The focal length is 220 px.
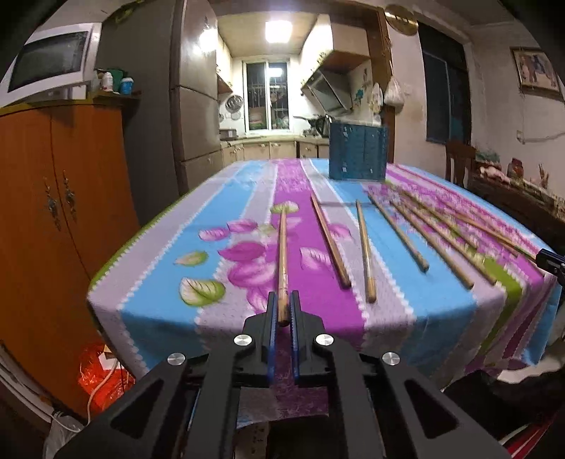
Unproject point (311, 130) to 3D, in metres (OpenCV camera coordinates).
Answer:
(0.329, -1.213, 2.170)

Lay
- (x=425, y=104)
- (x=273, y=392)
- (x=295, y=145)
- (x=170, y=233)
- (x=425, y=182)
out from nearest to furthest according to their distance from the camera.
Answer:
(x=273, y=392)
(x=170, y=233)
(x=425, y=182)
(x=425, y=104)
(x=295, y=145)

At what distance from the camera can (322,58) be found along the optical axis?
158.0 centimetres

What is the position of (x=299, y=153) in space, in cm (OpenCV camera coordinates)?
(24.1, -115.4, 272.2)

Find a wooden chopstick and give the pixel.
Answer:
(282, 254)

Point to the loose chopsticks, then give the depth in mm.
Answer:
(365, 254), 202 mm

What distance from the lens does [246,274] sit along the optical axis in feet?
0.620

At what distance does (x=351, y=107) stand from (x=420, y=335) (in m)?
2.629

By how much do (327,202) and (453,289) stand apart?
0.242 metres

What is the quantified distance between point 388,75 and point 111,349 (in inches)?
79.95

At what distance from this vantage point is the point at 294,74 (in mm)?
2903

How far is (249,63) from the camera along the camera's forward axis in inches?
109.19

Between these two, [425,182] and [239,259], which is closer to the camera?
[239,259]

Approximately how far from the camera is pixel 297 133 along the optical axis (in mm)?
3357

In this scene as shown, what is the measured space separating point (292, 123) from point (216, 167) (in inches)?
104.79

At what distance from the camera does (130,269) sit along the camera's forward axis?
0.194 m

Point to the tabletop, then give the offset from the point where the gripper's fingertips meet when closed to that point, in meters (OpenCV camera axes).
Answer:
(148, 303), offset (-0.111, 0.018, 0.021)

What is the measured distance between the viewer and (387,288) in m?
0.162

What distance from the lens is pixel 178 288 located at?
17.0 centimetres

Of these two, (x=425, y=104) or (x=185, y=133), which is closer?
(x=185, y=133)
